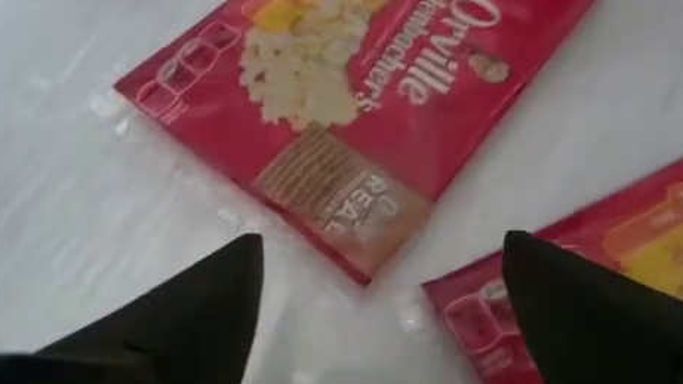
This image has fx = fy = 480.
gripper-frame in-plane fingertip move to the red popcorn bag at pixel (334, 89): Left 1.2 centimeters, up 2.9 centimeters.
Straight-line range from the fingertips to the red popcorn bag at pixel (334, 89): 6.5 centimeters.
